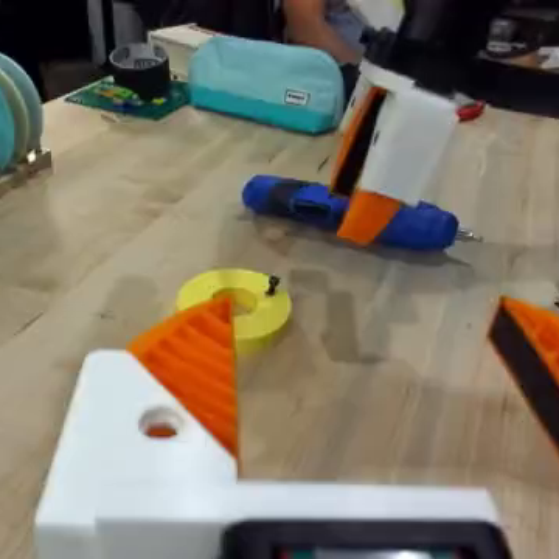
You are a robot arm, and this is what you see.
Prompt: What is the true length of the teal box, not its size in pixels (centimetres)?
Response: 22.5

Prompt: Would the teal box go between two walls 20 centimetres apart?
Response: yes

Prompt: Which sits closer to the camera, the blue screwdriver or the teal box, in this frame?
Response: blue screwdriver

